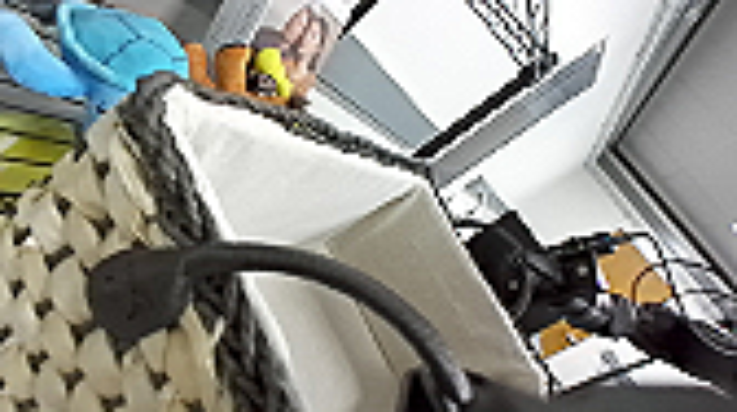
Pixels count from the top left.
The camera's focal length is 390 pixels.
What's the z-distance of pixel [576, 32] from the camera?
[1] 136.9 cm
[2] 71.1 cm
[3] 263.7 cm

1

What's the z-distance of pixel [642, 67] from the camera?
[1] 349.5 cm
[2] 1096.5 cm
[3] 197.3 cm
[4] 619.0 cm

3

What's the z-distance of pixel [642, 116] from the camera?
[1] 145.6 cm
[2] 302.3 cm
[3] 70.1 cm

2

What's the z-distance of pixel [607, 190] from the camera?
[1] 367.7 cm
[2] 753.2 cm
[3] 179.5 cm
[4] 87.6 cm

1

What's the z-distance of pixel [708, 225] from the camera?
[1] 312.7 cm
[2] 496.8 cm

1

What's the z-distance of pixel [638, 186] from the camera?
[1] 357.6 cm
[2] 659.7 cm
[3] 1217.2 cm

1

